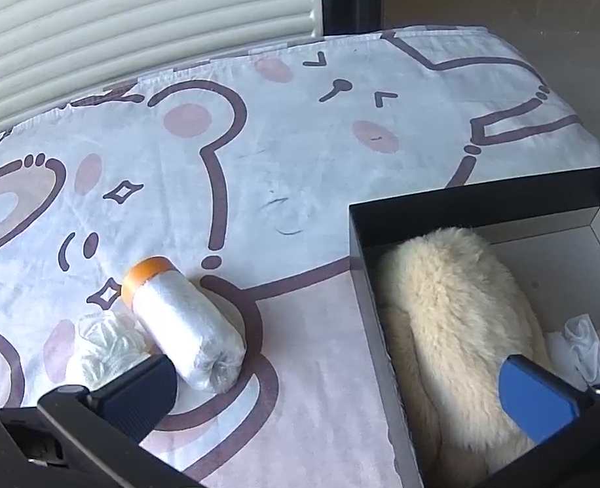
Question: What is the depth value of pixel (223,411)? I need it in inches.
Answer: 11

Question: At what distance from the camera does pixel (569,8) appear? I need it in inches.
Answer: 36

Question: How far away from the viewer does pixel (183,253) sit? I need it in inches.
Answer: 14

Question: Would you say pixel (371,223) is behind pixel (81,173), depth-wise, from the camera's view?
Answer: No

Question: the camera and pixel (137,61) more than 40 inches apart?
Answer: No

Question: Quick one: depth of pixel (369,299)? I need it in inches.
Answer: 10

